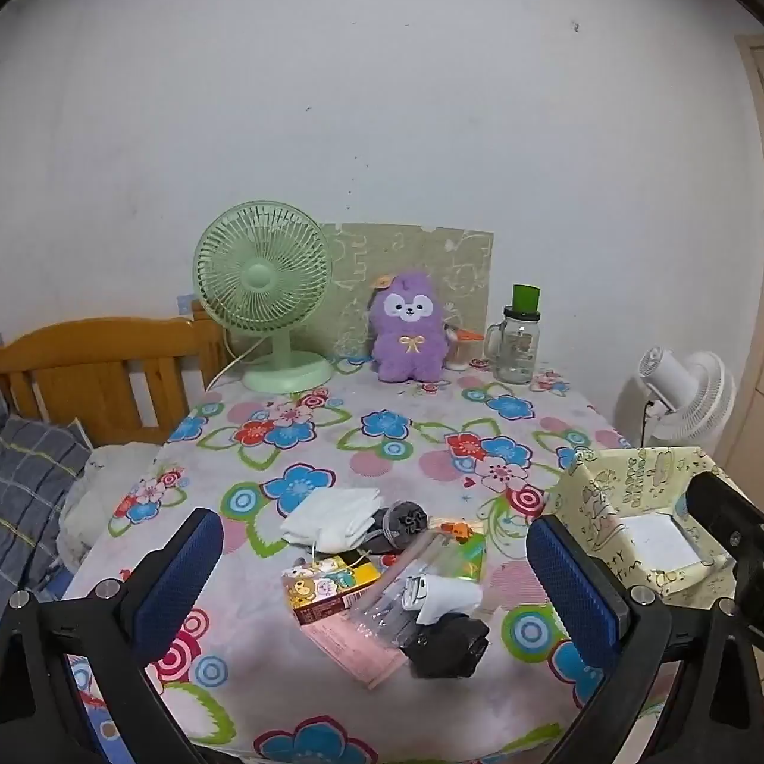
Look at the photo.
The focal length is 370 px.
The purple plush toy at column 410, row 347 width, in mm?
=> approximately 128 mm
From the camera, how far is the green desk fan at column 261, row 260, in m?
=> approximately 0.475 m
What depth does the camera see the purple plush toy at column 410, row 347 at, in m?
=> approximately 0.640 m
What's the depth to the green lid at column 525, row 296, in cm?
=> approximately 60.2 cm
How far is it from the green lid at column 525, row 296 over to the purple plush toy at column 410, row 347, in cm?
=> approximately 23.4 cm
